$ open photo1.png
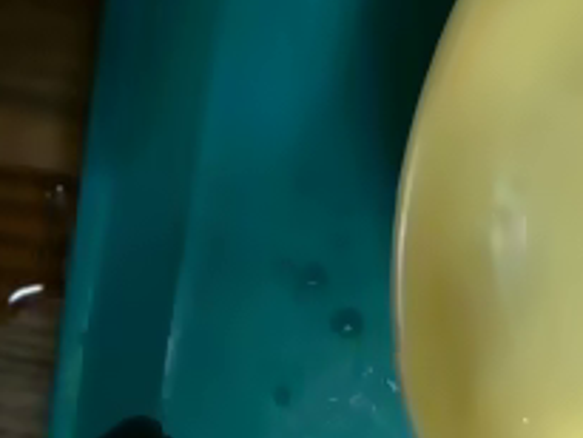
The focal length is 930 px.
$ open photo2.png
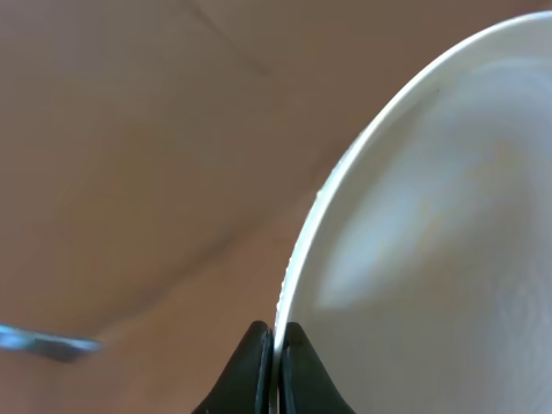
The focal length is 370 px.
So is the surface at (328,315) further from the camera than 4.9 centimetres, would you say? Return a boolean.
true
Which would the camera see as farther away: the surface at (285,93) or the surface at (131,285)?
the surface at (131,285)
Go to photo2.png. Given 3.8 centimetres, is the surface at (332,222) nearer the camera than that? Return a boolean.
false
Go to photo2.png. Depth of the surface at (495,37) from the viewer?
about 9 centimetres
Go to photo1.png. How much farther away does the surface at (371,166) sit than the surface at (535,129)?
about 2 centimetres
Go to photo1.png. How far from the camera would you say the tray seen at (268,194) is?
about 14 centimetres
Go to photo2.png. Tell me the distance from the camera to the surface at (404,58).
about 46 centimetres
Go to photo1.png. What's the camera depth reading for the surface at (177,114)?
about 13 centimetres
